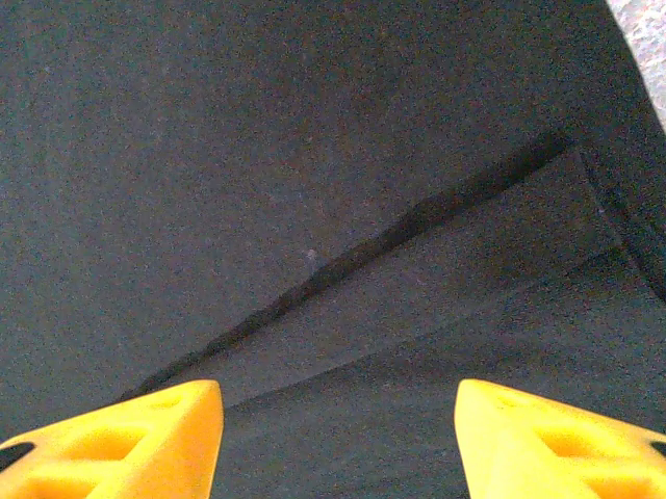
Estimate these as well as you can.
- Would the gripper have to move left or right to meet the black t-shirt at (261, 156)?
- left
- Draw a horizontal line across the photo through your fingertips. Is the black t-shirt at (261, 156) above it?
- yes
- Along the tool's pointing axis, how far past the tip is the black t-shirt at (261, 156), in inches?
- 2.9 in
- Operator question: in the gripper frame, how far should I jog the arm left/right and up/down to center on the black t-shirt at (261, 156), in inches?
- left by 1.1 in, then up by 1.5 in
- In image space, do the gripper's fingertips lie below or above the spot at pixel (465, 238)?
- below
